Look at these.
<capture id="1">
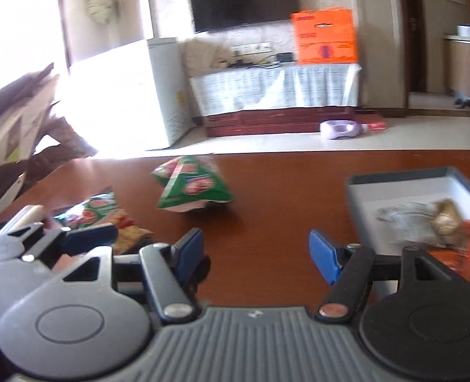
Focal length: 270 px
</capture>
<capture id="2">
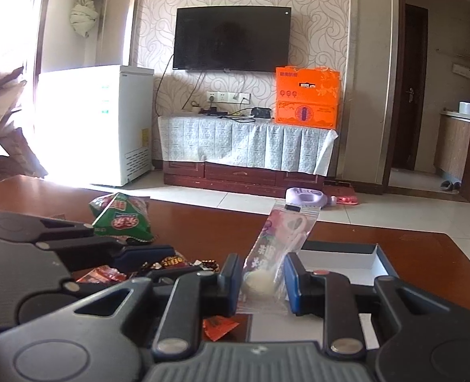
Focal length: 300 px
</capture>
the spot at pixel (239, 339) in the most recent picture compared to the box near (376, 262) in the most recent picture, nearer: spot at pixel (239, 339) in the most recent picture
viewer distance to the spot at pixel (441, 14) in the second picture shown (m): 2.60
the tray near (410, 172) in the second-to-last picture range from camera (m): 0.31
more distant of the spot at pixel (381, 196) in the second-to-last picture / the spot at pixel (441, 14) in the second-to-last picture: spot at pixel (441, 14) in the second-to-last picture
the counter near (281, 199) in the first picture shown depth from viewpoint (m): 0.39
